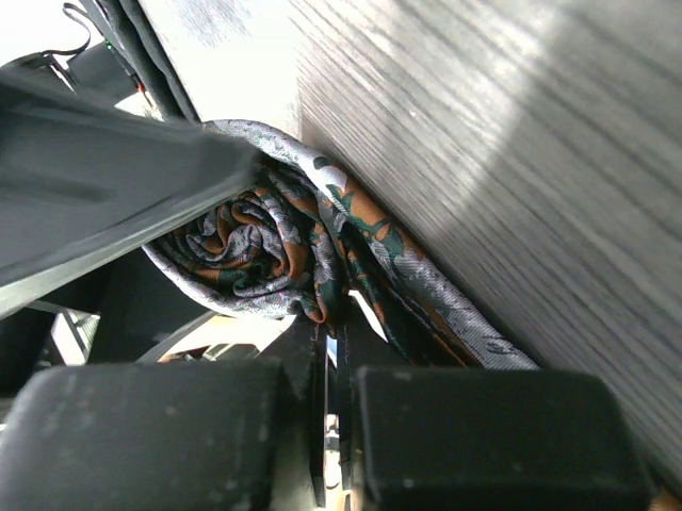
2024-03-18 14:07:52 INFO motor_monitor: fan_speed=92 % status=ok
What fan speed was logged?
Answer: 92 %
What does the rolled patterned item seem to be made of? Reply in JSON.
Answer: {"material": "fabric"}
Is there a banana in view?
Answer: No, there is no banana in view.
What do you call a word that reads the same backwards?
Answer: A palindrome
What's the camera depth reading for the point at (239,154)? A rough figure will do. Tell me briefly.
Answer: Approximately 101 millimetres.
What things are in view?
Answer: A rolled patterned cloth, a grey wood-grain surface, dark gripper parts and some blurry dark items with a cable in the background.
